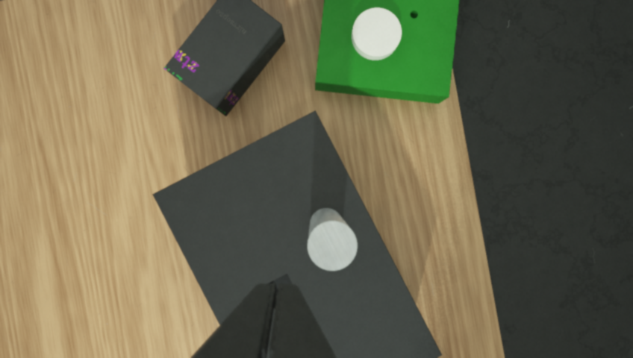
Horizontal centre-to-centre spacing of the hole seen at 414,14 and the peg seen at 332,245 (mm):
151
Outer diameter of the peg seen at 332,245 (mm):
19
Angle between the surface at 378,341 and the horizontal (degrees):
0
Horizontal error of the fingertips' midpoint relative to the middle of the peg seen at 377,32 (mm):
137
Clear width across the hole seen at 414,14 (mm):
5
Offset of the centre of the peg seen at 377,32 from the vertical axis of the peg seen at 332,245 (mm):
128
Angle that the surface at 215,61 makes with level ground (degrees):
0
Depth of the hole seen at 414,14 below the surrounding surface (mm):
6
